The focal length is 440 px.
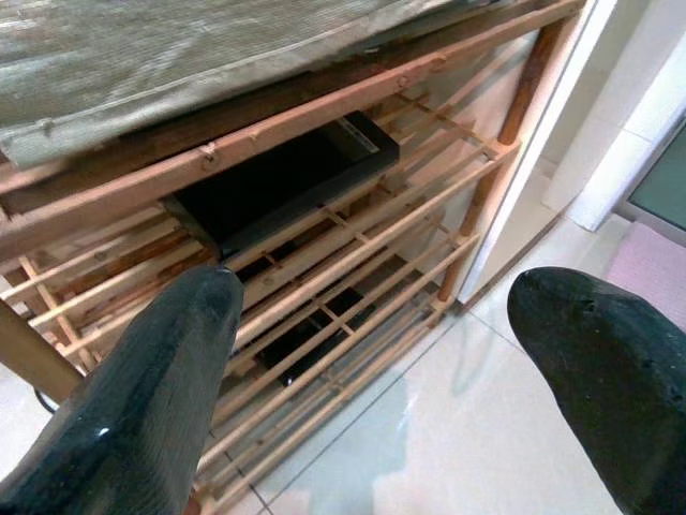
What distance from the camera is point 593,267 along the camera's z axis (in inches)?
40.80

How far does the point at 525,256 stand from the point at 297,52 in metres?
0.94

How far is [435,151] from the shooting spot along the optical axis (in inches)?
23.82

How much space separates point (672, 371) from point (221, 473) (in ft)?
2.35

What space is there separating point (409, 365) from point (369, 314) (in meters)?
0.22

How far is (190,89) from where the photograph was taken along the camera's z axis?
0.21 m

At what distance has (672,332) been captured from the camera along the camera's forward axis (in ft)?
0.22

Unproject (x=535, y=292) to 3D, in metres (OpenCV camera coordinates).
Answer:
(0.040, 0.008, 0.090)

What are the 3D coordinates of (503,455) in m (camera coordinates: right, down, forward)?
(0.287, 0.356, 0.761)

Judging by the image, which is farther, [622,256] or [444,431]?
[622,256]

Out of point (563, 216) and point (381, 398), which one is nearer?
point (381, 398)

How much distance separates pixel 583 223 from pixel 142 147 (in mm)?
1174

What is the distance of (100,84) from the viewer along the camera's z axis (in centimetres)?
18.0

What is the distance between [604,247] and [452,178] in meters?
0.72

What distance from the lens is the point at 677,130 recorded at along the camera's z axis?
95.8 centimetres

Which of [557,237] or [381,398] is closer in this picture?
[381,398]

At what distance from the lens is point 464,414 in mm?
805

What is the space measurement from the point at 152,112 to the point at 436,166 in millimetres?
476

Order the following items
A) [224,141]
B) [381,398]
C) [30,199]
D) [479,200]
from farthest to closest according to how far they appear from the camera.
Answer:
[381,398] → [479,200] → [224,141] → [30,199]

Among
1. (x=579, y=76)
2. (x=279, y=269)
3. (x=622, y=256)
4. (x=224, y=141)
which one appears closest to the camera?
(x=224, y=141)

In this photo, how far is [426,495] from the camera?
715mm

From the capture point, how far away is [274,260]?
17.24 inches

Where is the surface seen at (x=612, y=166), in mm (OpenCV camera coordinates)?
(640, -203, 1013)
